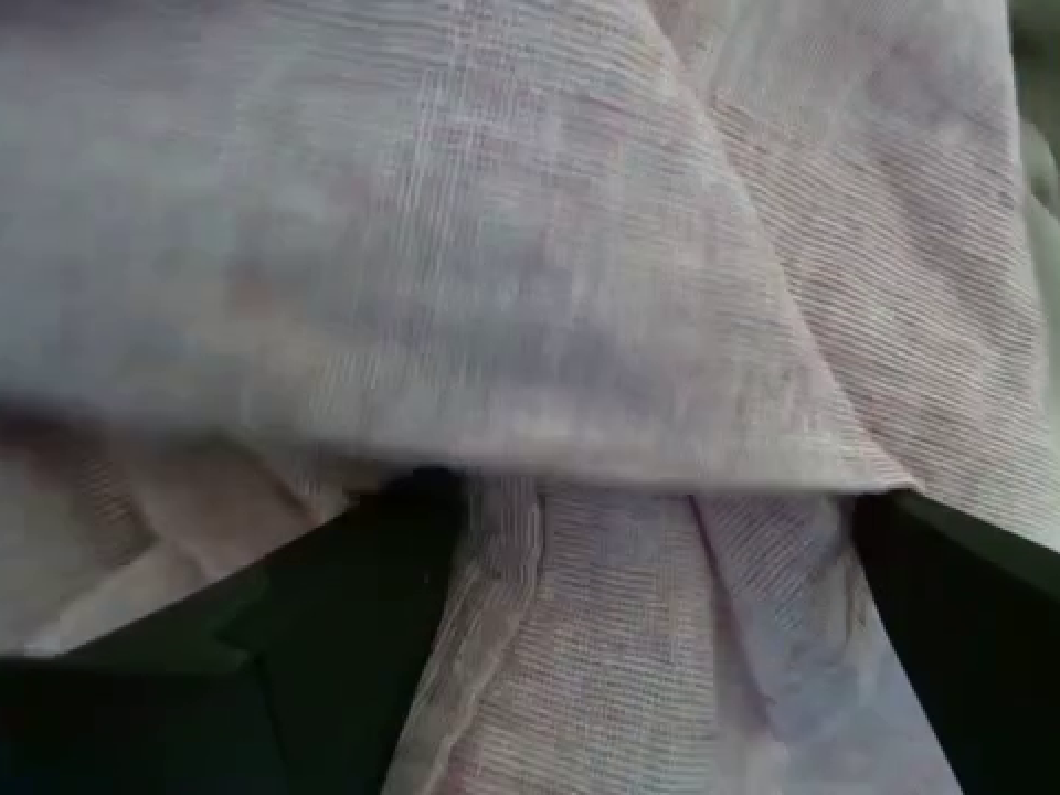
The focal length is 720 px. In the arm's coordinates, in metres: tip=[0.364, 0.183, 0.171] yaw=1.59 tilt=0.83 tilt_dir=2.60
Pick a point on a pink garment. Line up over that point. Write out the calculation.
Pink garment: pixel (544, 288)
Where the gripper would land: (653, 520)
Error right in the image: about -0.031 m
Error up in the image: about 0.023 m
Image right, in the arm's axes = (cos(yaw), sin(yaw)) = (cos(1.59), sin(1.59)) = (-0.019, 1.000)
Image up, in the arm's axes = (-sin(yaw), cos(yaw)) = (-1.000, -0.019)
Move = error right * image right + error up * image up = -0.031 * (-0.019, 1.000) + 0.023 * (-1.000, -0.019) = (-0.022, -0.031) m
New position = tip + move = (0.364, 0.183) + (-0.022, -0.031) = (0.342, 0.152) m
Length of the move = sqrt((-0.022)^2 + (-0.031)^2) = 0.038 m
Lined up before the move (within 0.02 m)? 0.038 >= 0.02, so no
